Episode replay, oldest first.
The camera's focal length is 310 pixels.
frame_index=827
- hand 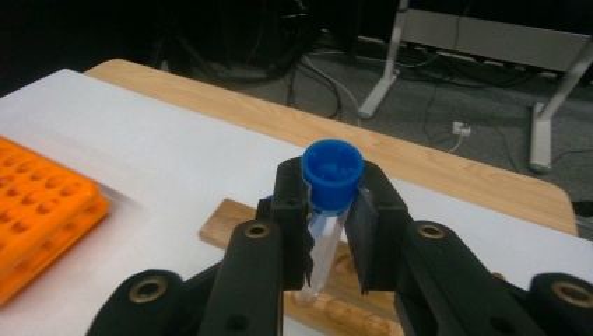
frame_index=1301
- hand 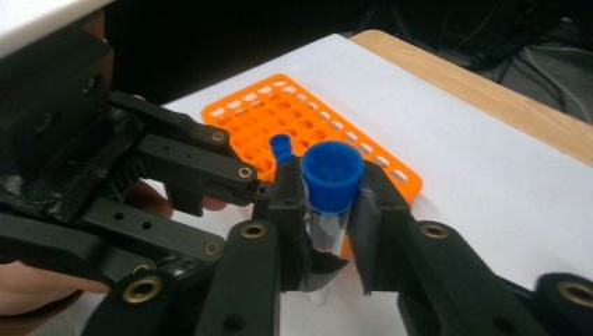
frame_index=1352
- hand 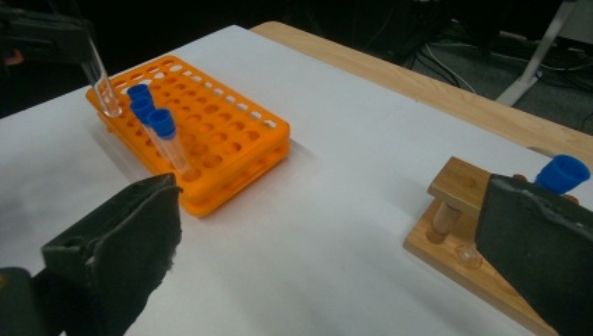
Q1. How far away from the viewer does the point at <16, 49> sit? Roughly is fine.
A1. Somewhere near 0.2 m.

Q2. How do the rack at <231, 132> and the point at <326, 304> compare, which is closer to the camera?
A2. It's the point at <326, 304>.

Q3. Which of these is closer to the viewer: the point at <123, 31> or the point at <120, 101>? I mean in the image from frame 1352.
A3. That's the point at <120, 101>.

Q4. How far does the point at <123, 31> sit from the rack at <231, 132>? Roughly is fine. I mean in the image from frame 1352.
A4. Looks like 0.9 m.

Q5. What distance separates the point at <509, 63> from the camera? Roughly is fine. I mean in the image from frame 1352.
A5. 1.6 m or so.

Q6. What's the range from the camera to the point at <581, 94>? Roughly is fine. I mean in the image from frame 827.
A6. I'd say 1.6 m.

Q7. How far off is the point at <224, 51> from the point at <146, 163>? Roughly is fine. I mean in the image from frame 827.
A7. ~1.3 m

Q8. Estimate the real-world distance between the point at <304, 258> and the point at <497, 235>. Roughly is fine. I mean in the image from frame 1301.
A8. They're about 0.3 m apart.

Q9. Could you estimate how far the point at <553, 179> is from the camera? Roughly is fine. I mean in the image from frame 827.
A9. 1.2 m.

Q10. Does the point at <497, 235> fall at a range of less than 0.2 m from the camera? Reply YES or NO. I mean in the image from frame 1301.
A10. NO

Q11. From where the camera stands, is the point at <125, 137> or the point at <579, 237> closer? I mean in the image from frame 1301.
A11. Should be the point at <125, 137>.

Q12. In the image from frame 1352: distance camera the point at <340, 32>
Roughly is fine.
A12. Roughly 1.6 m.

